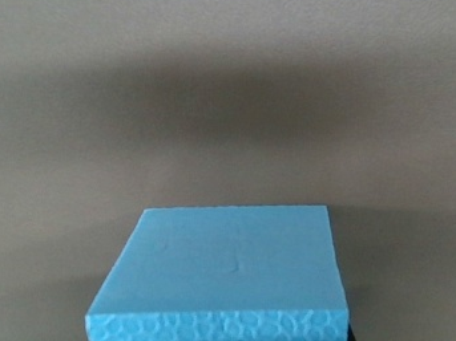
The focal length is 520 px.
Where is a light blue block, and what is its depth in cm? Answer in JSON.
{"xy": [217, 317], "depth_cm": 11.2}
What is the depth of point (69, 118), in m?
0.160
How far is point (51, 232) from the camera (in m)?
0.172
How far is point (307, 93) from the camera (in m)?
0.156
